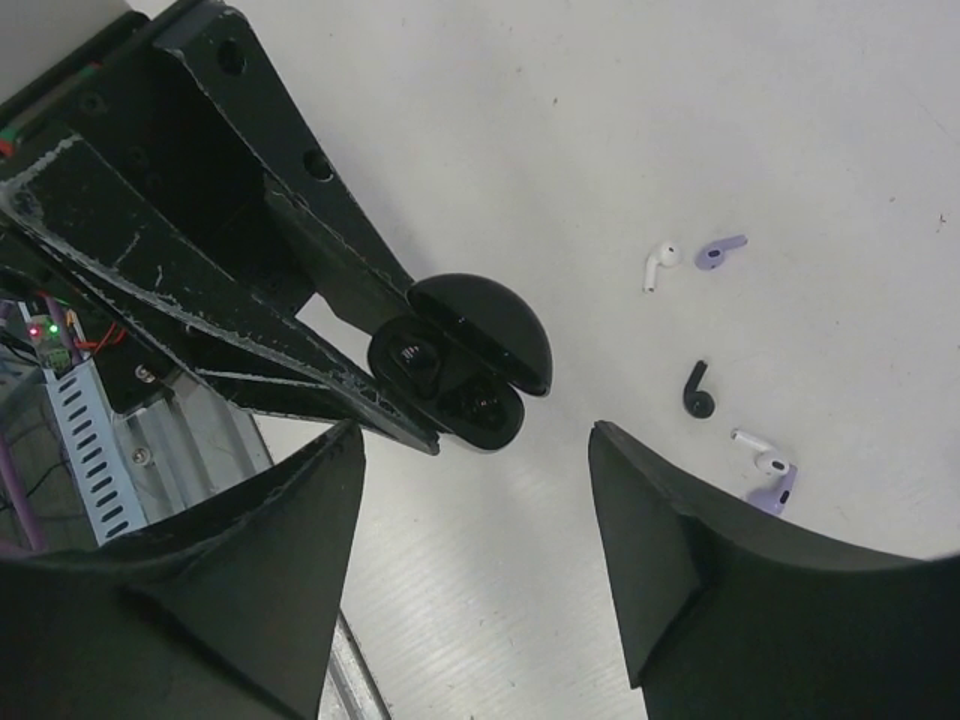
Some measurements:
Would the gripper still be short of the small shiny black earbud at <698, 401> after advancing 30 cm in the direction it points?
No.
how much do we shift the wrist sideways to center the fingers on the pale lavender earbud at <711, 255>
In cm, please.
13.3 cm right.
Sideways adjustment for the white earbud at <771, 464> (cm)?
15.4 cm right.
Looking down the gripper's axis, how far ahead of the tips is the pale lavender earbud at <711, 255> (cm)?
Around 18.1 cm.
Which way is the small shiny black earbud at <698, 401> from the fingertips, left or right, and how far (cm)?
12.1 cm right.
